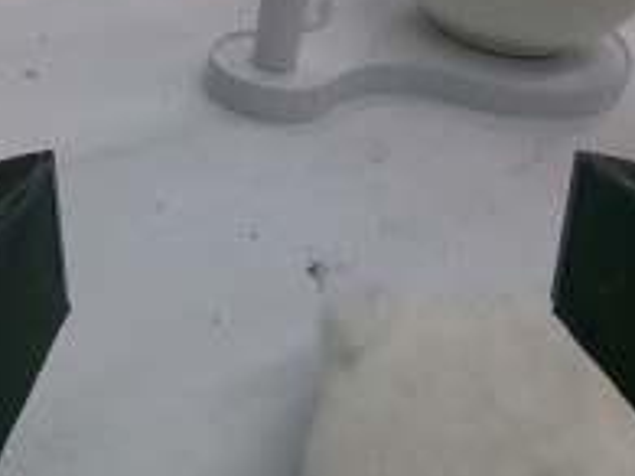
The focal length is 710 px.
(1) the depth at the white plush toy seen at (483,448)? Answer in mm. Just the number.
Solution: 186
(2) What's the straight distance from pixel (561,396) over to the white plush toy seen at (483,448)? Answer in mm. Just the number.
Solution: 34
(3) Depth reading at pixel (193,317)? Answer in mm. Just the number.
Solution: 200
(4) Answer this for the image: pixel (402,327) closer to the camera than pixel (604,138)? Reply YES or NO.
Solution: YES
